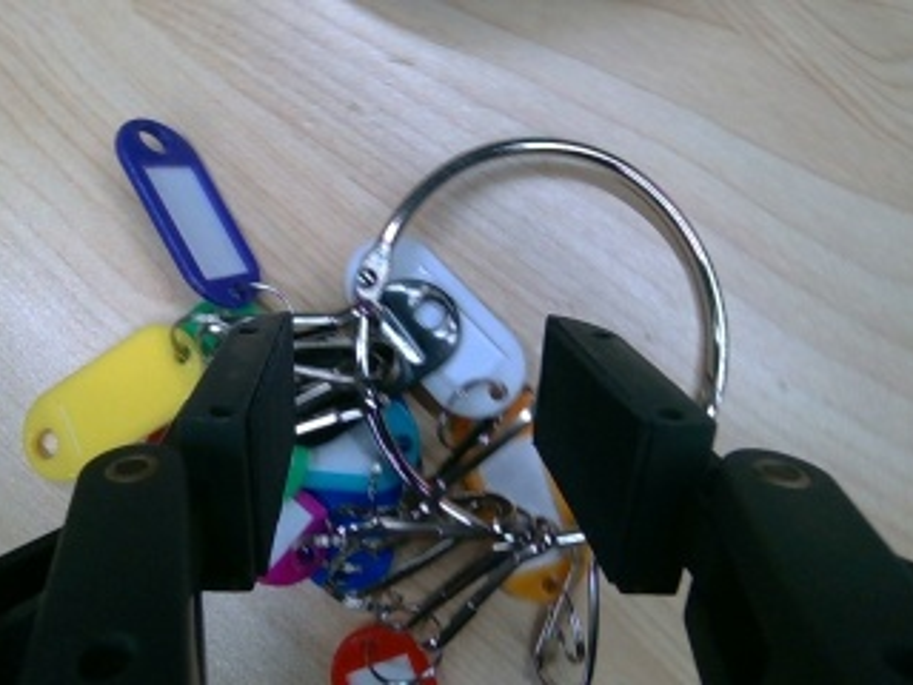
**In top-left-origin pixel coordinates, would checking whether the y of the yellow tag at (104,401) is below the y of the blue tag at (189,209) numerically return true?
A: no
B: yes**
A

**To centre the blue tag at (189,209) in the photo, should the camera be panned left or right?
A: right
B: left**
B

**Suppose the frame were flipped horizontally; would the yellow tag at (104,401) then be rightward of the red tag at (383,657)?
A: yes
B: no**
A

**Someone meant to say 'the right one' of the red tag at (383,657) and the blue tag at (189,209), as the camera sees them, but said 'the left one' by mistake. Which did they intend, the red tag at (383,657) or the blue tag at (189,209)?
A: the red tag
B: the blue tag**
A

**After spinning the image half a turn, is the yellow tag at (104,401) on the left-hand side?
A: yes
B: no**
B

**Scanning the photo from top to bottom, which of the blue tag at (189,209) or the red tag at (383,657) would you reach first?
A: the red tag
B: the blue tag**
B

